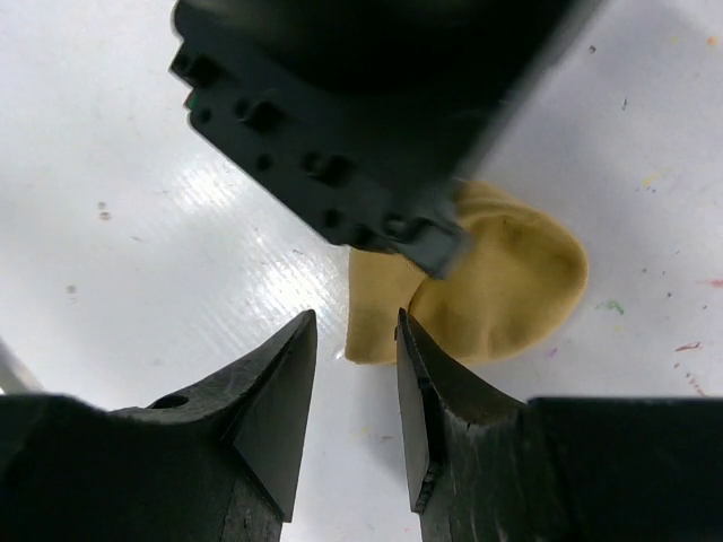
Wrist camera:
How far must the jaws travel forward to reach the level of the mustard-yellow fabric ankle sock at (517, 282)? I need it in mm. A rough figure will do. 23 millimeters
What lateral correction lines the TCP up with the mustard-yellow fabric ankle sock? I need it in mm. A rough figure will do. 61 millimeters to the right
